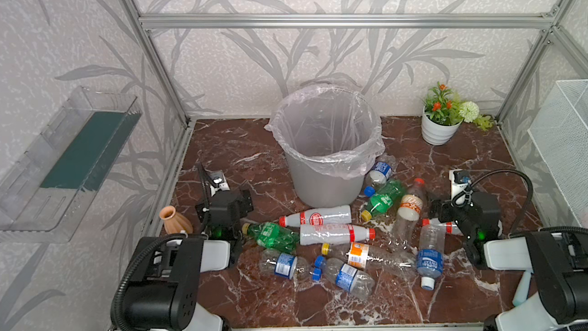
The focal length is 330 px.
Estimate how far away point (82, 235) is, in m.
0.772
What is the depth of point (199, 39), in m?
1.027
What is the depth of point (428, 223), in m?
0.939
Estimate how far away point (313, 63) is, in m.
1.096
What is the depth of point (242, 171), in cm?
108.6
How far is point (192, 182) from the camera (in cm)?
105.8
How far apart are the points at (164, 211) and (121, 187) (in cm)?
16.8
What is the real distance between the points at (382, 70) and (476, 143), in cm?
41.5
